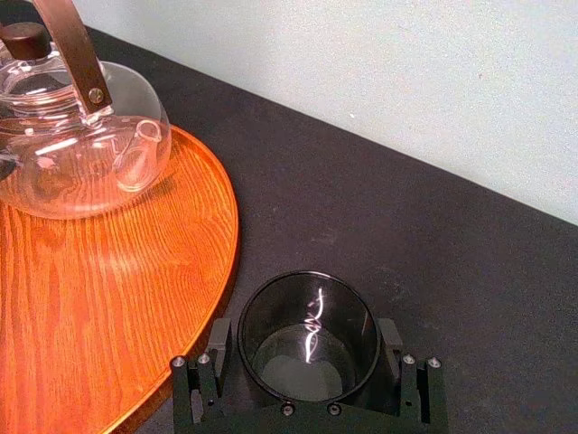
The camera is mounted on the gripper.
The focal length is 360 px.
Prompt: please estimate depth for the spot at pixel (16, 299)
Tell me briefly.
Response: It's roughly 23.1 centimetres from the lens.

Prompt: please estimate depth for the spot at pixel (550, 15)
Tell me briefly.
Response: It's roughly 22.8 centimetres from the lens.

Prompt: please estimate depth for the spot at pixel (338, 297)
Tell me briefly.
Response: It's roughly 18.7 centimetres from the lens.

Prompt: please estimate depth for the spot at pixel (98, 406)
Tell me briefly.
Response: It's roughly 18.8 centimetres from the lens.

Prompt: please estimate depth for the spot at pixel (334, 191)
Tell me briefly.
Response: It's roughly 30.8 centimetres from the lens.

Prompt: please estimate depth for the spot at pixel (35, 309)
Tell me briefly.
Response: It's roughly 22.7 centimetres from the lens.

